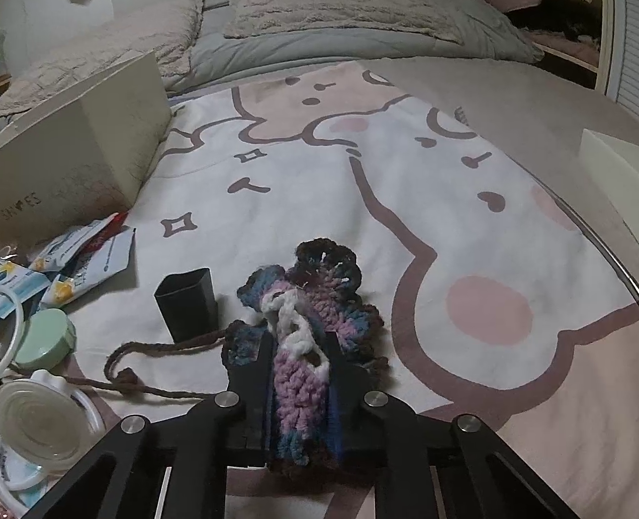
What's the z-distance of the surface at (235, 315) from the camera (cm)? 14.7
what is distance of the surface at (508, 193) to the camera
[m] 0.193
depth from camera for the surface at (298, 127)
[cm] 31.5
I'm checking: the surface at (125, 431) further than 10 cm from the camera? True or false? false
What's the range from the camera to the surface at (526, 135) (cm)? 30.8
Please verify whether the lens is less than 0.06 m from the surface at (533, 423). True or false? false
